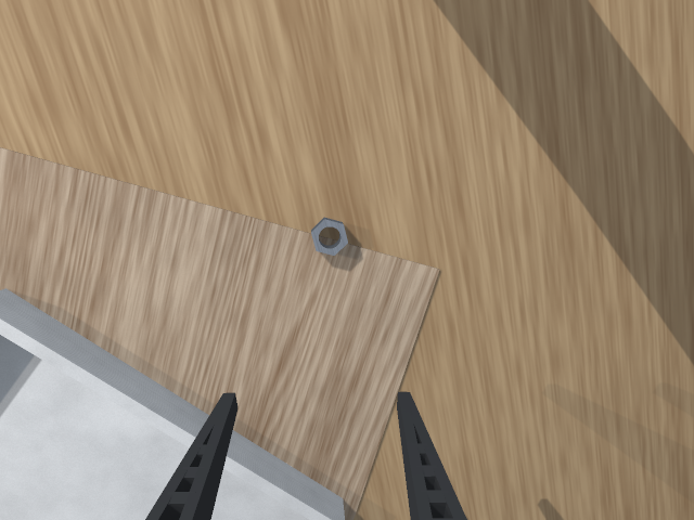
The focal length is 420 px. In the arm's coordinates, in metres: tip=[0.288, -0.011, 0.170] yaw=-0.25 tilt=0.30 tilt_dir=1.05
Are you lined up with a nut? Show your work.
Nut: at (334, 247)
Where the gripper would land: (313, 296)
Offset right in the picture ≈ 0.013 m
Offset up in the picture ≈ 0.032 m
Picture right, in the arm's axes = (cos(yaw), sin(yaw)) = (cos(-0.25), sin(-0.25)) = (0.969, -0.247)
Picture up, in the arm's axes = (-sin(yaw), cos(yaw)) = (0.247, 0.969)
Move = offset right * picture right + offset up * picture up = 0.013 * (0.969, -0.247) + 0.032 * (0.247, 0.969) = (0.021, 0.028) m
Goal = tip + move = (0.288, -0.011) + (0.021, 0.028) = (0.309, 0.017) m
Length of the move = sqrt(0.021^2 + 0.028^2) = 0.035 m
Lined up (within 0.02 m)? 0.035 >= 0.02, so no
